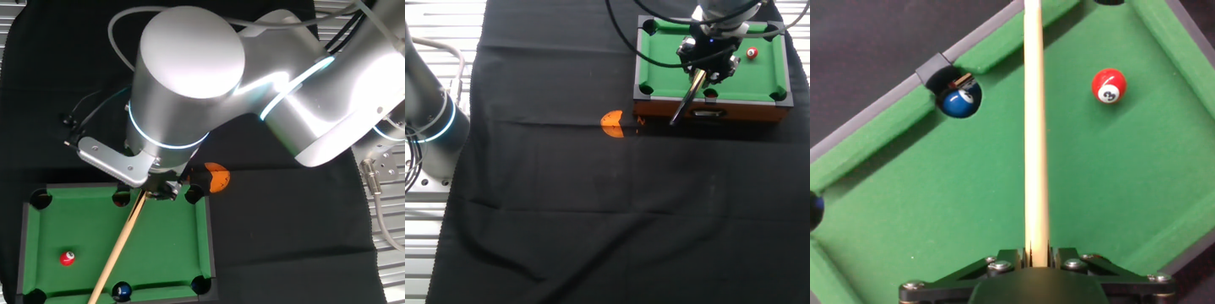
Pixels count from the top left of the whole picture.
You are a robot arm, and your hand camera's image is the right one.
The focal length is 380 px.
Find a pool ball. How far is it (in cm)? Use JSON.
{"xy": [1108, 85], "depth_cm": 27.4}
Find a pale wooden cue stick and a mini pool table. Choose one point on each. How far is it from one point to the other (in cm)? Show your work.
Pale wooden cue stick: at (1035, 126), depth ≈ 19.2 cm
Mini pool table: at (916, 195), depth ≈ 29.1 cm
Difference across the image ≈ 10.4 cm
Depth difference = 29.1 − 19.2 = 9.9 cm
Straight-line distance = √(difference across the image² + depth difference²) = √(10.4² + 9.9²) = 14.4 cm
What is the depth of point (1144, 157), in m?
0.299
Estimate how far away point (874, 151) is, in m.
0.277
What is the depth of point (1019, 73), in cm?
29.5
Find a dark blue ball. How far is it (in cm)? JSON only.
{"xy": [959, 99], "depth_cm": 29.7}
